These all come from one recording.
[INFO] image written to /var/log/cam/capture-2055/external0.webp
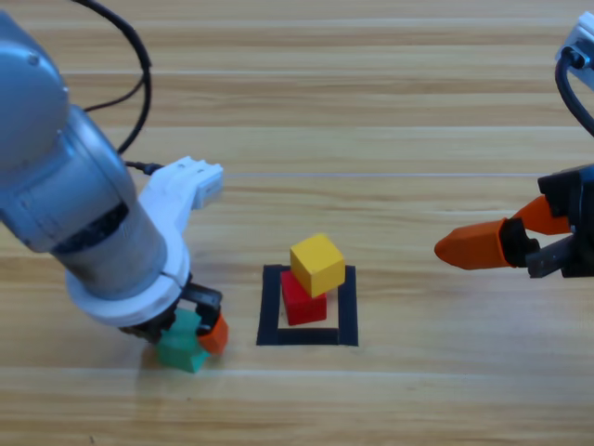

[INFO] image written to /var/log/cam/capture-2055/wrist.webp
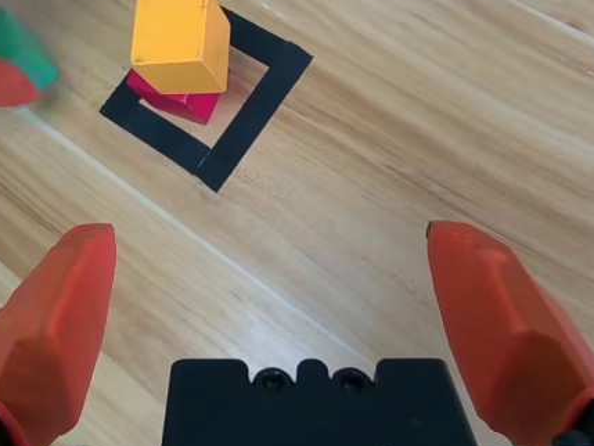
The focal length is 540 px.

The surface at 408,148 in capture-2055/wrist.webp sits three hundred fifteen millimetres from the camera.
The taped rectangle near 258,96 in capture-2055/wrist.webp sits three hundred thirty-four millimetres from the camera.
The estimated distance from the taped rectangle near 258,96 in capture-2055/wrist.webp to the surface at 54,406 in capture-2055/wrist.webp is two hundred sixty-one millimetres.
